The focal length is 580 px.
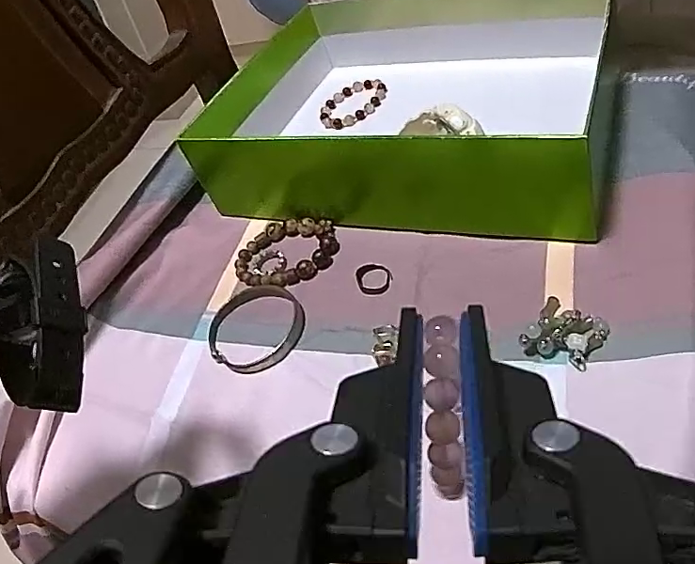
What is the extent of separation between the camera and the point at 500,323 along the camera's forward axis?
285 millimetres

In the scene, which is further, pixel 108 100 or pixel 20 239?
pixel 108 100

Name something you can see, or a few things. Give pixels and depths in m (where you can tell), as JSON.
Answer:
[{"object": "cloth", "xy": [642, 415], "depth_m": 0.222}, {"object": "dark ring", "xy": [374, 279]}, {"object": "pink bracelet", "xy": [442, 415]}, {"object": "brown beads", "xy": [287, 248], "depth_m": 0.376}, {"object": "bangle", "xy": [257, 328]}, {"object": "watch", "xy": [52, 340], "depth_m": 0.177}]

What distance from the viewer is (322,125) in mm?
461

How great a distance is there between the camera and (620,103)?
34.8 cm

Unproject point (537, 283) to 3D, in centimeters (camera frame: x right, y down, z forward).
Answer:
(9.8, 0.2, 29.1)

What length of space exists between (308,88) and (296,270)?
0.716ft

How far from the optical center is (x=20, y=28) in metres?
0.330

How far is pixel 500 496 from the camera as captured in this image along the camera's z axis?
0.245ft

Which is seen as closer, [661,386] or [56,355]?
[56,355]

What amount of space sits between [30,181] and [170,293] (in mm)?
125

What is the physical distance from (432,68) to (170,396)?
33.1 centimetres

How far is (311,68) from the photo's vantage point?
1.619 feet

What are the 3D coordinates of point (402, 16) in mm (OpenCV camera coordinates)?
(41, -220, 445)

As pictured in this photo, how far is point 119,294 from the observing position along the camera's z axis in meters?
0.394

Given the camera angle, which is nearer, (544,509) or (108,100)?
(544,509)

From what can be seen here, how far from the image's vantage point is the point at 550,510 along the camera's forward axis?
0.233ft

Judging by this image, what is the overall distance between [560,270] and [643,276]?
0.044 meters
